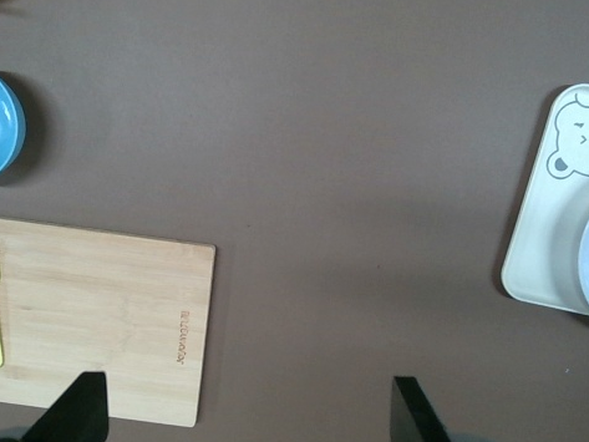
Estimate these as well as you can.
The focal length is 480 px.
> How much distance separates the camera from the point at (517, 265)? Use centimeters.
60.4
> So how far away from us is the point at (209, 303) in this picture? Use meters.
0.599
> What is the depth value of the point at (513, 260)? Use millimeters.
602
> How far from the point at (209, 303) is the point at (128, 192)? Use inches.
6.6
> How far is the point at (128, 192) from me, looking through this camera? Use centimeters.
57.7
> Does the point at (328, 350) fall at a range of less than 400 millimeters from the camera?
no
